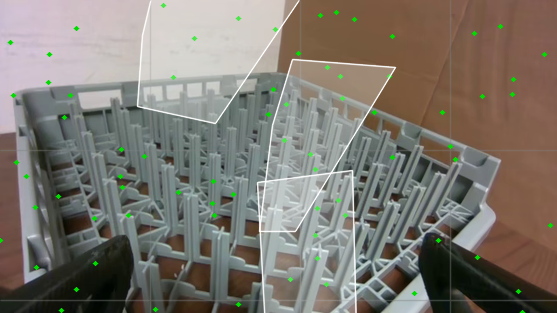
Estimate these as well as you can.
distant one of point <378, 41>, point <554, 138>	point <378, 41>
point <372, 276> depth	283 mm
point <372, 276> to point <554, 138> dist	300 mm
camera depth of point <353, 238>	243 mm
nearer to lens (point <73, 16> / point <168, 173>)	point <168, 173>
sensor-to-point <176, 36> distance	567 mm
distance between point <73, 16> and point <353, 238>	541 mm
